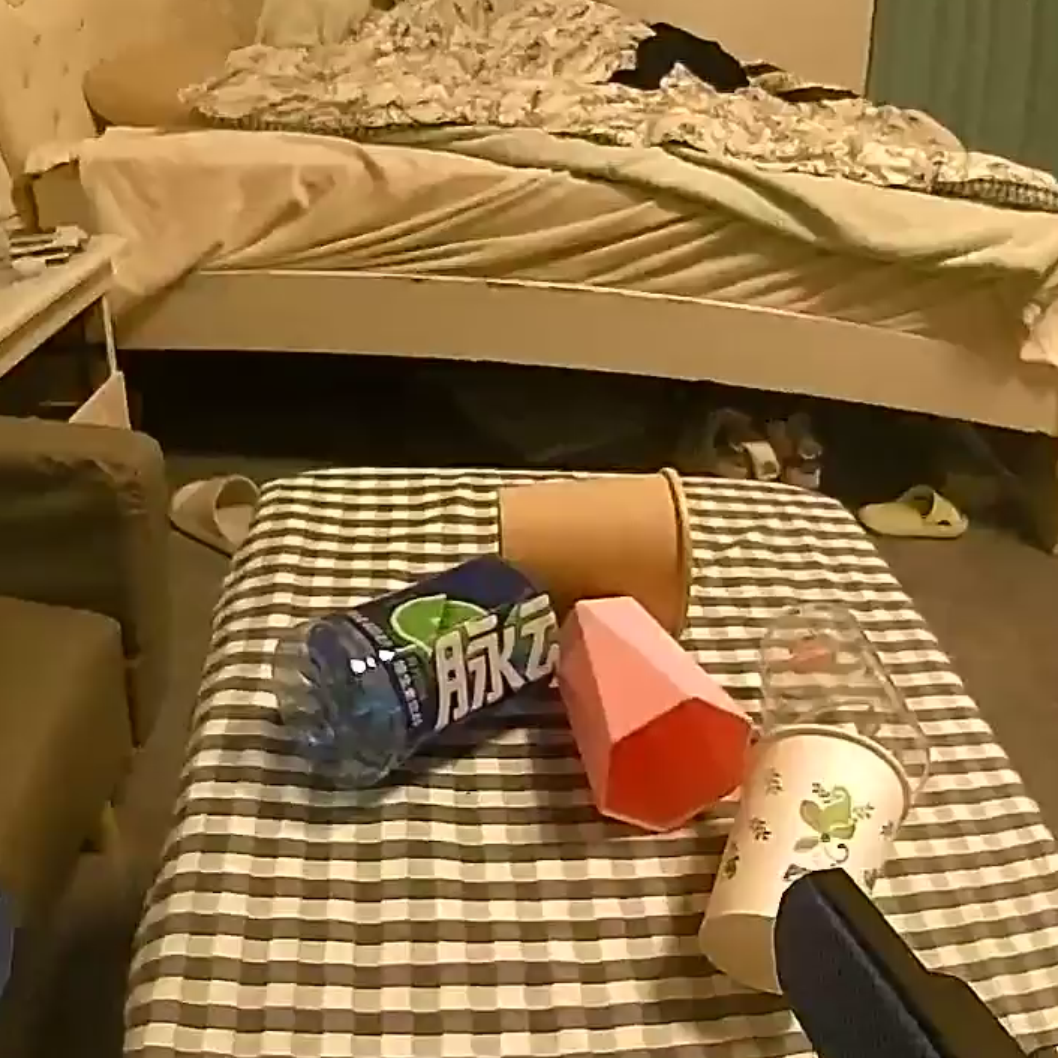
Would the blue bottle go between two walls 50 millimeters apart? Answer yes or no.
No.
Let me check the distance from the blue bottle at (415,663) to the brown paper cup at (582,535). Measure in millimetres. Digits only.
115
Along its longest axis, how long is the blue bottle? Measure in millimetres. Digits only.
121
